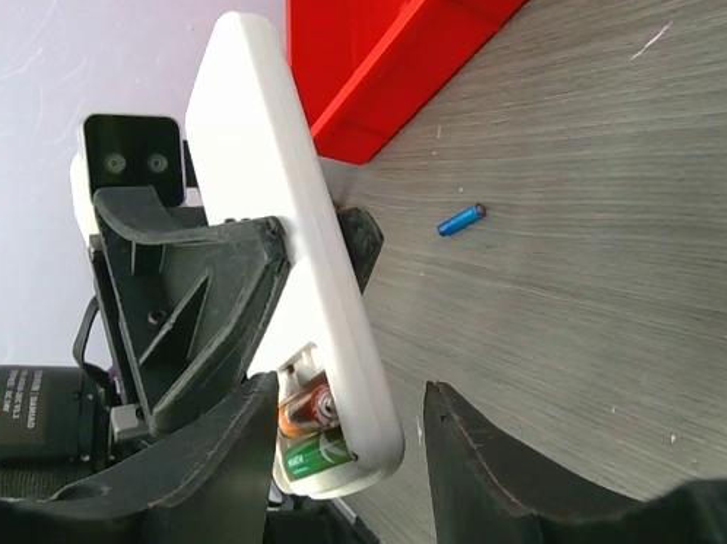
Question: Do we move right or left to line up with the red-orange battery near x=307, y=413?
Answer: left

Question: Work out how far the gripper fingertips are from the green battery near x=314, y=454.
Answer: about 19 millimetres

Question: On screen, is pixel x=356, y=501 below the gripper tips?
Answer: yes

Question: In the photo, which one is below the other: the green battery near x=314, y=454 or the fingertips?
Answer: the green battery near x=314, y=454

